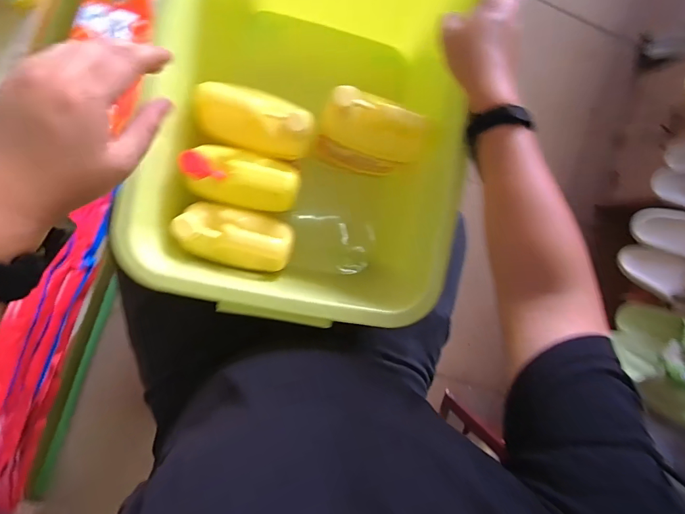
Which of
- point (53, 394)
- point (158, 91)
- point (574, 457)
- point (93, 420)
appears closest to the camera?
point (574, 457)

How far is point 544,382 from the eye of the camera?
0.978 ft

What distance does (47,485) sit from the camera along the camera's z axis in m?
0.97

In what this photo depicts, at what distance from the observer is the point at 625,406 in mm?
284

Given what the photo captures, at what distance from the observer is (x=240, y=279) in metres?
0.52

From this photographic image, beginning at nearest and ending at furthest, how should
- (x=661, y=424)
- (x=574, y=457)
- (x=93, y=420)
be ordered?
(x=574, y=457), (x=661, y=424), (x=93, y=420)

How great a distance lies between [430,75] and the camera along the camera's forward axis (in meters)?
0.69

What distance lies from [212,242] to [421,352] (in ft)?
1.15

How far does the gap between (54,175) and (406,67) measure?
62.6 centimetres

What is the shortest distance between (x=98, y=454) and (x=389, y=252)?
40.45 inches

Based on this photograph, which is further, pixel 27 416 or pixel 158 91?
pixel 27 416

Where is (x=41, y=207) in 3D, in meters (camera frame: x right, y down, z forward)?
(-0.194, -0.032, 0.254)

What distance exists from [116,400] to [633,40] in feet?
6.06

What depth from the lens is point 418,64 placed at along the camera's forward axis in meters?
0.70

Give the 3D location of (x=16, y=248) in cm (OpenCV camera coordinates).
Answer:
(-21.2, -0.5, 25.6)

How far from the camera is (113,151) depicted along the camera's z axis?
26.8cm

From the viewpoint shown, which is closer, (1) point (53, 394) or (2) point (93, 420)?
(1) point (53, 394)

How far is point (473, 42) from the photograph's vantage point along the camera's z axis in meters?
0.42

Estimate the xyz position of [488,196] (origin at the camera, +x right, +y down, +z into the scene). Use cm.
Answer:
(15.4, -6.3, 41.5)

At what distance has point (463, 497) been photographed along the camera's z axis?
251 mm

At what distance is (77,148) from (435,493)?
31.7 cm

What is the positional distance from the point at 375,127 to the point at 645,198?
838 millimetres

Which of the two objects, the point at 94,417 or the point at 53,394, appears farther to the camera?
the point at 94,417
